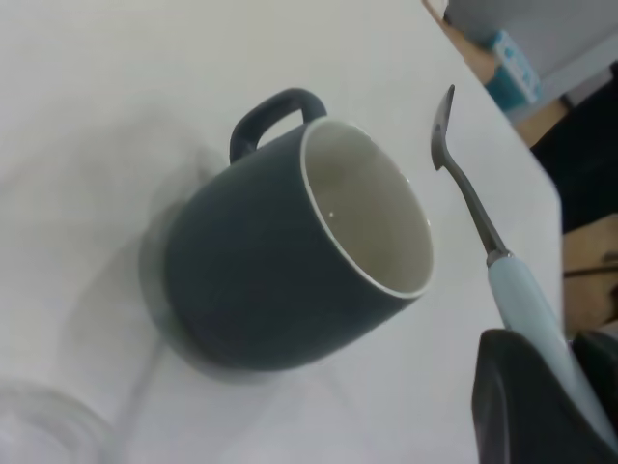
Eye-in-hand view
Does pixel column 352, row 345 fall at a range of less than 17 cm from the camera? Nope.
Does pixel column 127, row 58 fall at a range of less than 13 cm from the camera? Nope.
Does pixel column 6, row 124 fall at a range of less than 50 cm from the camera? Yep.
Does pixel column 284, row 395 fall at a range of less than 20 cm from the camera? Nope.
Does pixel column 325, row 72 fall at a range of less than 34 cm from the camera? Nope.
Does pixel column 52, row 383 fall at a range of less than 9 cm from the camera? Nope.
